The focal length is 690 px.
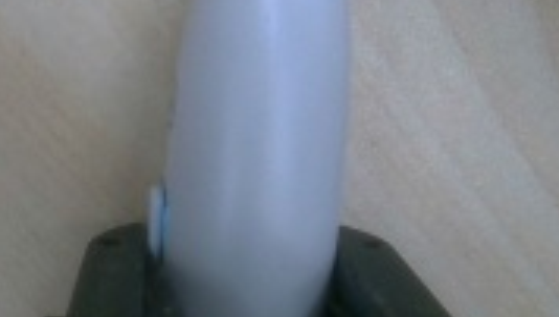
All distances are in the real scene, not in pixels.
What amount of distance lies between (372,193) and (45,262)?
0.055m

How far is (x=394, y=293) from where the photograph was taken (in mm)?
83

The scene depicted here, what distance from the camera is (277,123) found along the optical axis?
0.268 feet

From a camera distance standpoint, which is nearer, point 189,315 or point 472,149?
point 189,315

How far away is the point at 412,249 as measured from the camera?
0.393ft

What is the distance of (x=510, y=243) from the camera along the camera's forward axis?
12.3 cm

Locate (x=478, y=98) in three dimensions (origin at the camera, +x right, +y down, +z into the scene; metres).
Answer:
(0.032, -0.009, 0.118)

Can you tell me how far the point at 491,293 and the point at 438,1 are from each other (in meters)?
0.050

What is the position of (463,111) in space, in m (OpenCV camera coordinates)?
(0.029, -0.007, 0.118)

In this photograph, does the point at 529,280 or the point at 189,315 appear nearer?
the point at 189,315

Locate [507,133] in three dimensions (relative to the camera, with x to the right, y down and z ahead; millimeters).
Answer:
(37, -4, 120)

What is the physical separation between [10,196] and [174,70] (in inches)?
1.29

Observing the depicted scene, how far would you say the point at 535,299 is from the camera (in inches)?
4.95

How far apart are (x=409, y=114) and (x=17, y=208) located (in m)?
0.065

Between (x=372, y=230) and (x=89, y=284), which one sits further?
(x=372, y=230)

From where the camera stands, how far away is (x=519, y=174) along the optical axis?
0.399ft

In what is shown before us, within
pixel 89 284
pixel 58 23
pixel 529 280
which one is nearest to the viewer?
pixel 89 284

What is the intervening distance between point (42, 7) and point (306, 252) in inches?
2.14

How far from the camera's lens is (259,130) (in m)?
0.082

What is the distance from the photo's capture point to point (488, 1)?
11.6 cm

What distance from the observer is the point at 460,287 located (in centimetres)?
12.3

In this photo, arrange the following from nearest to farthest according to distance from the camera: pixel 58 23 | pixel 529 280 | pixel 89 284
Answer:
pixel 89 284, pixel 58 23, pixel 529 280

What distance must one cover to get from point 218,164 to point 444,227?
53 mm
